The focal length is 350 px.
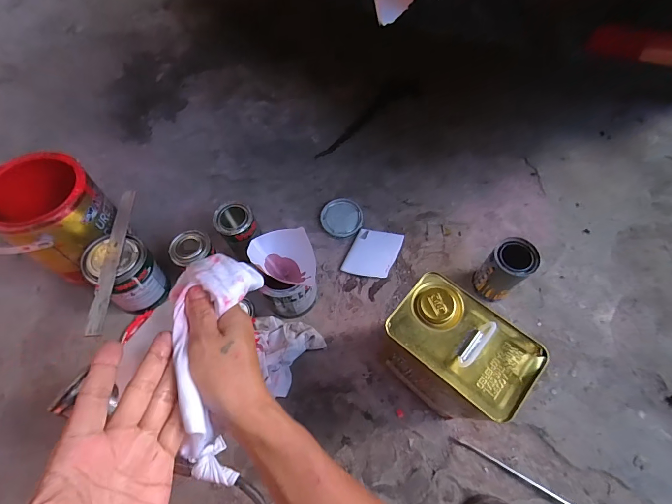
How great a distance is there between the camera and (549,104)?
0.771 meters

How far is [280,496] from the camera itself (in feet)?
0.900

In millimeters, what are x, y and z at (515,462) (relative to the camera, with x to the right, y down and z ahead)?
(289, 338, 556)

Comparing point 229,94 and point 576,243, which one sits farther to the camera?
point 229,94

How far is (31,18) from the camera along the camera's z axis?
1082mm

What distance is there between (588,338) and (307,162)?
26.52 inches

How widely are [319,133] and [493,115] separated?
0.408 metres

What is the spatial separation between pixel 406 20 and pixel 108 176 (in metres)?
0.785

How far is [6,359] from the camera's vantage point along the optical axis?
0.645 metres

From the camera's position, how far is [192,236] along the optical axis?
610 millimetres

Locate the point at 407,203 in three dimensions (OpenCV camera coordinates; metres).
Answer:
(0.159, -0.108, 0.773)

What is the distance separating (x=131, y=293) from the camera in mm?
617

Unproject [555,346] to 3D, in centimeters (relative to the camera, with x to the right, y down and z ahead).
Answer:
(39.7, 17.2, 62.6)

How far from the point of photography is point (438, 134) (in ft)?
2.731

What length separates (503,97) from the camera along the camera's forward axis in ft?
2.631

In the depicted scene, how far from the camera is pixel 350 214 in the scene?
753 mm

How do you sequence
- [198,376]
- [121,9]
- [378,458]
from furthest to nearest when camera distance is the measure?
[121,9]
[378,458]
[198,376]

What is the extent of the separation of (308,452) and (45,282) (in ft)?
2.347

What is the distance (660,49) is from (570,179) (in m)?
0.265

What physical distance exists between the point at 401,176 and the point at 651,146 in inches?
21.97

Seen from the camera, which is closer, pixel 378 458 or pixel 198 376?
pixel 198 376

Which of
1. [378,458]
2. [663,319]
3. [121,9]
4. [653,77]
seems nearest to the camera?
[378,458]

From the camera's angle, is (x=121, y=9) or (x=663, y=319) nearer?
(x=663, y=319)
